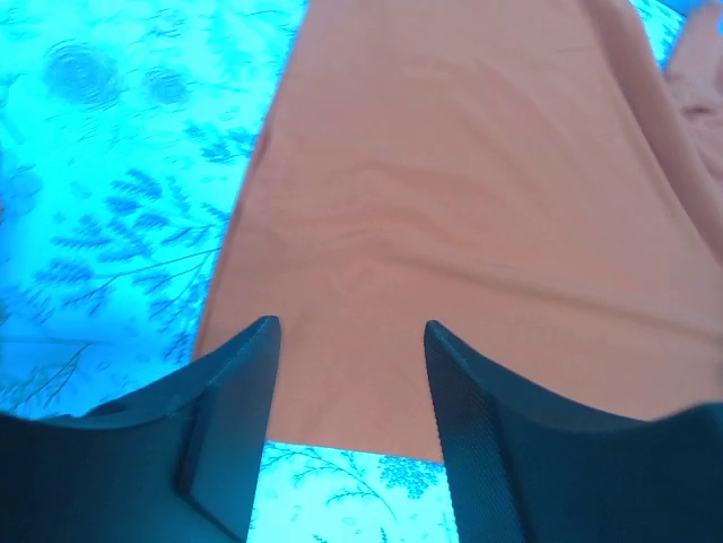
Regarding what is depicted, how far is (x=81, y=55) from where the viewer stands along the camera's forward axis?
23.0cm

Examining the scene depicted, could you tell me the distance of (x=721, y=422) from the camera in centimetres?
3.4

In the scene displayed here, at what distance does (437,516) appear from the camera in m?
0.28

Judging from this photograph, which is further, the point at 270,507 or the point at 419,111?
the point at 419,111

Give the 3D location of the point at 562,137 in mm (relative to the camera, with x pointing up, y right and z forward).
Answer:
(111, 169, 355)

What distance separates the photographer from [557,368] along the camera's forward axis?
0.33 m

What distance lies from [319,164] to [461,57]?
0.15 meters

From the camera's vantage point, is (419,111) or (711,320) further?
(711,320)

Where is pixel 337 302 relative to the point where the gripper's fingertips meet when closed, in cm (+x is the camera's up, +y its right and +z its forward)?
(0.2, -0.8, 12.0)

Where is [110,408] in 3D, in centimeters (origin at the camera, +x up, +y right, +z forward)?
(-2.3, -4.1, 7.4)

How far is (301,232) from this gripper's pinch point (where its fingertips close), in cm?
12.7

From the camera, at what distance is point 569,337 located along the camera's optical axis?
1.106 feet

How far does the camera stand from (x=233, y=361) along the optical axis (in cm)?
10.2

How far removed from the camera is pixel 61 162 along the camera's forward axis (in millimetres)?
221

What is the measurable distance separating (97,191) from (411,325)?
0.640ft

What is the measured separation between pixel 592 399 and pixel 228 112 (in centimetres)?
33.1

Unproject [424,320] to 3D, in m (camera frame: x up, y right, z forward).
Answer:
(-0.029, 0.047, 0.291)

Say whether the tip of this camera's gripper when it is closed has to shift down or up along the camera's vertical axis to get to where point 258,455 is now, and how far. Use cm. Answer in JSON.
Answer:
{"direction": "down", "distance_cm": 3.2}

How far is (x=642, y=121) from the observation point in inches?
15.48

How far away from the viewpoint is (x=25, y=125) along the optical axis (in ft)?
0.71

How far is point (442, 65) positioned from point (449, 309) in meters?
0.17

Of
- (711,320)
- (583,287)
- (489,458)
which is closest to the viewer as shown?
(489,458)

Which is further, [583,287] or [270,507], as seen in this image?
[583,287]

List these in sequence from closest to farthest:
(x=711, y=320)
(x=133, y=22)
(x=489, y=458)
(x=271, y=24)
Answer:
(x=489, y=458)
(x=133, y=22)
(x=271, y=24)
(x=711, y=320)

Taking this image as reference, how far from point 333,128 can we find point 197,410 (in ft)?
0.77

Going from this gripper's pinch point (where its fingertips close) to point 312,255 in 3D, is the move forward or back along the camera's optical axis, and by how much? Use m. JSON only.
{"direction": "forward", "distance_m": 0.117}

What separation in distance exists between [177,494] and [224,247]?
19.1 cm
